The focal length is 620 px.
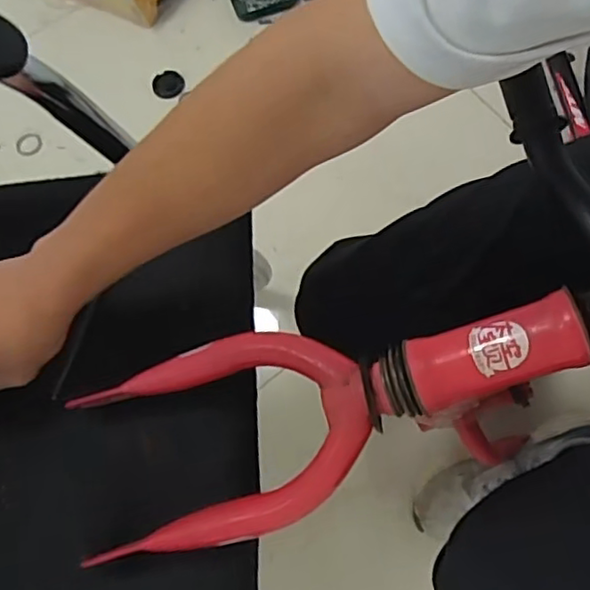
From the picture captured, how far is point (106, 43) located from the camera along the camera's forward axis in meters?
1.09

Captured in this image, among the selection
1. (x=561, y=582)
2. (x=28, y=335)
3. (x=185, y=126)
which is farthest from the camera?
(x=28, y=335)

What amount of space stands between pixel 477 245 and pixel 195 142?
0.22 m

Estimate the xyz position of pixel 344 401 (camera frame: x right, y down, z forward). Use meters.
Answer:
(0.033, 0.063, 0.386)

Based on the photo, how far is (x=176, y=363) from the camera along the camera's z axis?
1.427 ft

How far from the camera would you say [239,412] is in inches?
18.42

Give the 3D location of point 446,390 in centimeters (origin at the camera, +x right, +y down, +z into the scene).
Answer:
(9.0, 5.4, 36.2)

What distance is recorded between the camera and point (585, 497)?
14.79 inches

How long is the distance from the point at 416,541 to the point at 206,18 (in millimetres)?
946

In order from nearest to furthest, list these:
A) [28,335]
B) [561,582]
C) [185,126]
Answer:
[185,126] < [561,582] < [28,335]

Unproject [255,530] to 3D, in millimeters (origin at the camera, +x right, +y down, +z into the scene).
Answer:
(-20, 140, 401)

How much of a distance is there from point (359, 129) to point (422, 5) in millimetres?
83

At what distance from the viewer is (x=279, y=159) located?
316mm

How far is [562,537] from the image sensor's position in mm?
374

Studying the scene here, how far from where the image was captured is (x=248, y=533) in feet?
1.32

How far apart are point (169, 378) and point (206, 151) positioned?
17.9 centimetres

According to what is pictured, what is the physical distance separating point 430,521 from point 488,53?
0.68 meters

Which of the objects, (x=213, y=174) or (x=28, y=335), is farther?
(x=28, y=335)

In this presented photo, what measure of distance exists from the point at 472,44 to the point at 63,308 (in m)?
0.29

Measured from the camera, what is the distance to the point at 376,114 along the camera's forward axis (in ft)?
0.95

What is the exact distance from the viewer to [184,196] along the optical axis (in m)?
0.33

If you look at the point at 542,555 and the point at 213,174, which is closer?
the point at 213,174
